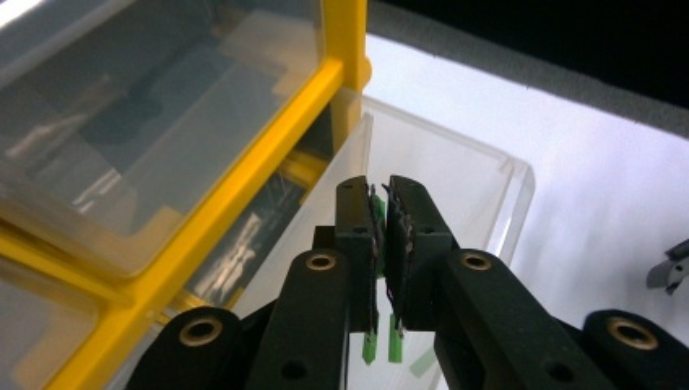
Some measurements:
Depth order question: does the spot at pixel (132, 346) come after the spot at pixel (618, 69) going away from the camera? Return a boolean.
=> false
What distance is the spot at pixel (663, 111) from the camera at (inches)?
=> About 42.8 in from the camera.
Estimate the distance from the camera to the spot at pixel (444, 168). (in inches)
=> I'd say 6.7 in.
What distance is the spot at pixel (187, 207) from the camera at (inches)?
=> Approximately 4.4 in.
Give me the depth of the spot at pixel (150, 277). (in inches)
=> About 4.2 in from the camera.
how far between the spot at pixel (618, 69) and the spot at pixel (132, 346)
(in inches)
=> Straight line: 55.2 in.
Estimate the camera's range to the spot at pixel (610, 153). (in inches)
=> 15.2 in from the camera.
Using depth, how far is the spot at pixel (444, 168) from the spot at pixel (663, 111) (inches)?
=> About 52.9 in, straight-line.
